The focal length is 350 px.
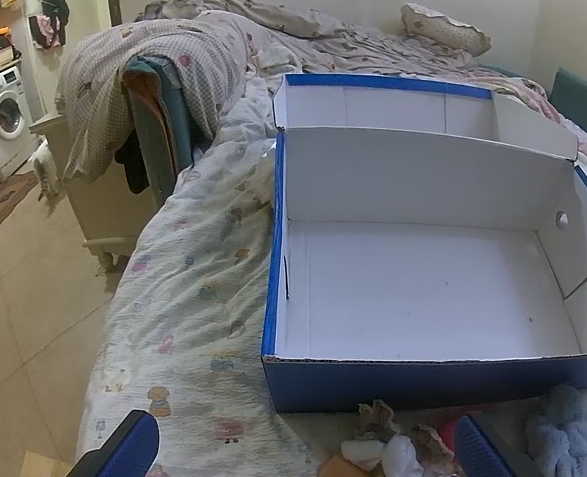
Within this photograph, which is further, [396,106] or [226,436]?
[396,106]

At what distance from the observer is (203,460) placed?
224 millimetres

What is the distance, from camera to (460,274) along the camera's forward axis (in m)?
0.35

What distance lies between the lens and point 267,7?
1346 mm

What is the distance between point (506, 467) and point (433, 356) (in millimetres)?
245

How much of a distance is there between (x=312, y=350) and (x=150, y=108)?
46.4cm

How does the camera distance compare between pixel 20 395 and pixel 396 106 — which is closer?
pixel 396 106

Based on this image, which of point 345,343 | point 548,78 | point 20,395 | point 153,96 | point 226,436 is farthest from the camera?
point 548,78

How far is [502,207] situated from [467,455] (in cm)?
37.1

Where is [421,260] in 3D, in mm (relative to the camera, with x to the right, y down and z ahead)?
(139, 21, 369)

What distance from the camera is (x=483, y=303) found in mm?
329

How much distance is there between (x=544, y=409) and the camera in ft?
0.73

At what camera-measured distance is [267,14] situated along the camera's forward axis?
1349 millimetres

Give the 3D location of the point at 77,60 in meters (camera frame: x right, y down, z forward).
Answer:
(-0.518, -0.465, 0.674)

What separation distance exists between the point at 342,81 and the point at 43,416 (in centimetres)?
106.9

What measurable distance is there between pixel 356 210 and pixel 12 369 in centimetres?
115.0

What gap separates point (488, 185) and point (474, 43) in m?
1.43

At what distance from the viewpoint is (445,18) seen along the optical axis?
4.236 feet

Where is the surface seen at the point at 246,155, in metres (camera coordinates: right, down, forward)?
(-0.078, -0.142, 0.586)

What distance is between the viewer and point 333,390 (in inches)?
8.41

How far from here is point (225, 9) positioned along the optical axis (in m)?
1.34

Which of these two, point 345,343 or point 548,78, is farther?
point 548,78

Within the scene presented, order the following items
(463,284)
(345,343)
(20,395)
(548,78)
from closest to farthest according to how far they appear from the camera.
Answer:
(345,343) → (463,284) → (20,395) → (548,78)
